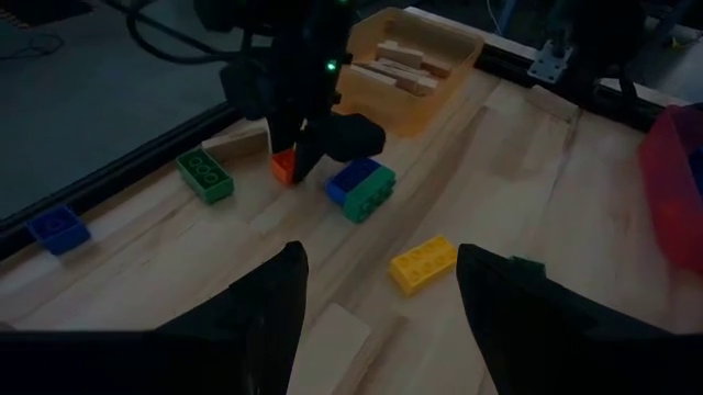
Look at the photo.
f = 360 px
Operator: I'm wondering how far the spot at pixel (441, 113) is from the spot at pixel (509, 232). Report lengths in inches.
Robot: 8.9 inches
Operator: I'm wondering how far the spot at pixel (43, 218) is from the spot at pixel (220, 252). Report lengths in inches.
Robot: 6.1 inches
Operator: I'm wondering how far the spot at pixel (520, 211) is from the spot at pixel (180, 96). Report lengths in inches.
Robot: 76.4 inches
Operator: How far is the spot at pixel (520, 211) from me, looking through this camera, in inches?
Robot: 16.4 inches
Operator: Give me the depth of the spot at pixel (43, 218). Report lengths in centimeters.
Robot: 31.0 centimeters
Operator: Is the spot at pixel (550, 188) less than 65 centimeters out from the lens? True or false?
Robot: true
